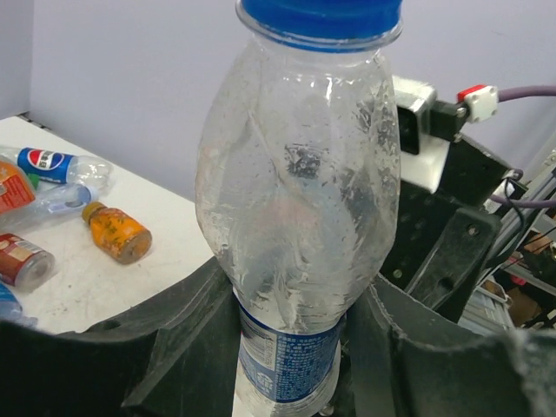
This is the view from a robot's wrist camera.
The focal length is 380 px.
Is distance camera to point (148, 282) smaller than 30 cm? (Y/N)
N
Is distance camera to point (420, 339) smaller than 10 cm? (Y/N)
Y
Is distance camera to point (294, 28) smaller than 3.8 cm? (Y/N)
N
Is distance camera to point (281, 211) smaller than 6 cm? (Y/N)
N
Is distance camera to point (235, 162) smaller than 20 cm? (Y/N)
Y
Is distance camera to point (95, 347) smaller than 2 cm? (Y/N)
N
